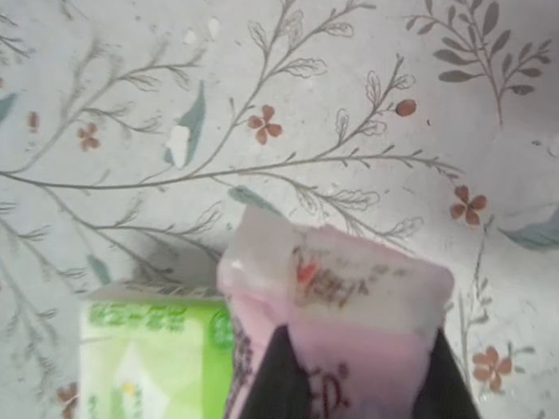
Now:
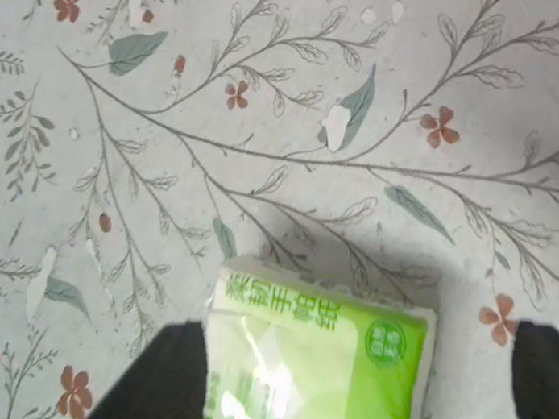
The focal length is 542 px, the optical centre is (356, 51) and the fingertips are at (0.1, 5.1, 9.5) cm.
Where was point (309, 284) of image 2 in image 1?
[165, 295]
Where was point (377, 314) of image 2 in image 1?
[217, 307]
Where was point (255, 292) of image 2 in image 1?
[114, 316]
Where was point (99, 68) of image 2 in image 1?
out of view
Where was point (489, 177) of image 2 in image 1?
[311, 159]
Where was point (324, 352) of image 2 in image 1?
[176, 352]
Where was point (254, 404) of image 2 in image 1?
[127, 413]
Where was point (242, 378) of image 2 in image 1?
[113, 394]
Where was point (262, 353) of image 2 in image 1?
[126, 367]
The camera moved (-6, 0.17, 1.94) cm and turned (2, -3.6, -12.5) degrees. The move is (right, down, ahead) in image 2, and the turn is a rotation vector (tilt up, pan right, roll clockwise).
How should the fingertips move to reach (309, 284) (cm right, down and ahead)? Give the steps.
In image 1: (165, 295)
Lens distortion: small
Corrected for the turn = (165, 295) rotated by (-2, 3.6, 12.5) degrees = (150, 269)
Shift in x = 150 - 309 = -159 px
Pixels from centre = 150 - 356 = -206 px
Depth = (focal length × move right - pixels from centre × move ahead) / shift = (542 × (-6) - (-206) × 1.94) / (-159) = (-3252 - (-399.64)) / (-159) = -2852.36 / (-159) = 17.9 cm
Right of the camera ≈ -1.5 cm
Down from the camera ≈ 7.2 cm
From the fingertips = (right, down, depth) - fingertips = (-1.5, 7.2, 17.9) - (0.1, 5.1, 9.5) = (-1.6, 2.1, 8.4) cm
If I closed now, would that point be between the fingertips? no
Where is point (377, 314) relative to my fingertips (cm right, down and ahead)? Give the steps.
In image 1: (217, 307)
Lens distortion: small
Corrected for the turn = (217, 307) rotated by (-2, 3.6, 12.5) degrees = (197, 293)
Shift in x = 197 - 377 = -180 px
Pixels from centre = 197 - 356 = -159 px
Depth = (focal length × move right - pixels from centre × move ahead) / shift = (542 × (-6) - (-159) × 1.94) / (-180) = (-3252 - (-308.46)) / (-180) = -2943.54 / (-180) = 16.4 cm
Right of the camera ≈ 0.6 cm
Down from the camera ≈ 7.4 cm
From the fingertips = (right, down, depth) - fingertips = (0.6, 7.4, 16.4) - (0.1, 5.1, 9.5) = (0.5, 2.3, 6.9) cm
If I closed now, would that point be between the fingertips? no
